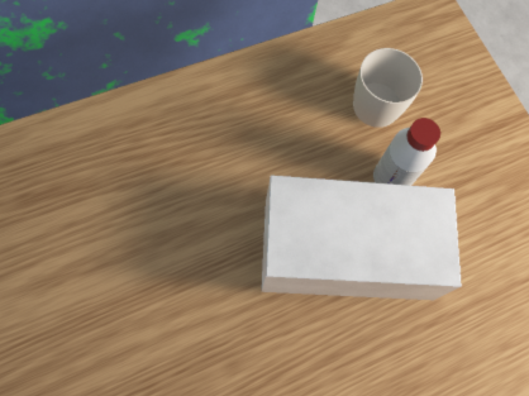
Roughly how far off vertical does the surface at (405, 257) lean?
90 degrees
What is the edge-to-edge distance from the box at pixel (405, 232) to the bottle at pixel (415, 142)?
19 millimetres
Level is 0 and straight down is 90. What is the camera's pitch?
68 degrees
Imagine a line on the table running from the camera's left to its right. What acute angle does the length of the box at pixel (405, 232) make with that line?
3 degrees
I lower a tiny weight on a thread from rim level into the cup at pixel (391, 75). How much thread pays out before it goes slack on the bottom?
58 millimetres
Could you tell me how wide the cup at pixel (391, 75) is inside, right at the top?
67 millimetres
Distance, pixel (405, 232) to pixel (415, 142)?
87 millimetres
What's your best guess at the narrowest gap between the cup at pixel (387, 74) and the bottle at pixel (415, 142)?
35 millimetres
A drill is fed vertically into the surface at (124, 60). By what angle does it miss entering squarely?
90 degrees
